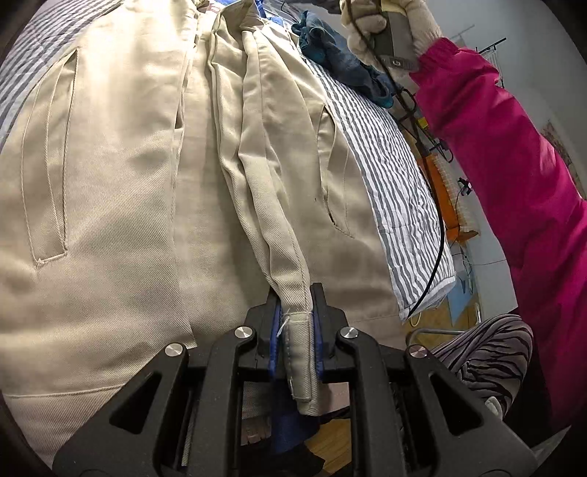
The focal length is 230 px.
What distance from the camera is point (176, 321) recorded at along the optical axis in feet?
0.29

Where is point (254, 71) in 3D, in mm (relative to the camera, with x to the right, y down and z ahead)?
(-39, -159, 179)

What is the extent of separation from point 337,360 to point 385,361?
18 millimetres

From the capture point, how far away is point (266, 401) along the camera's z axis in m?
0.10

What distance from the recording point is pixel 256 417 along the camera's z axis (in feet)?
0.31

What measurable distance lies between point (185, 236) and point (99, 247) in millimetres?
52

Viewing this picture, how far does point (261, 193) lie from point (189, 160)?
57 millimetres

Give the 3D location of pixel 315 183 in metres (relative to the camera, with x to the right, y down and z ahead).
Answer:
(0.018, -0.042, 0.186)

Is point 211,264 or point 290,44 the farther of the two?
point 290,44

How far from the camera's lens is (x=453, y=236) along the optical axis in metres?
1.55

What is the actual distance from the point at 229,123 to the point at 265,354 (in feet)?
0.53

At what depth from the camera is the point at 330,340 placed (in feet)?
0.26

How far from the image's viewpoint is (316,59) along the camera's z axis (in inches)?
15.39

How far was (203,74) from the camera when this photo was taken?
172 millimetres

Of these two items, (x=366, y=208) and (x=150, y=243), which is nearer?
(x=150, y=243)

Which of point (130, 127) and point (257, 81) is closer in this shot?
point (130, 127)

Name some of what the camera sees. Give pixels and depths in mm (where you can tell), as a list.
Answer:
- large beige jacket (121, 183): 95 mm
- striped bedcover (396, 176): 407 mm
- pink sleeve (514, 165)

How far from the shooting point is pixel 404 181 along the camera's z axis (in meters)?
0.42
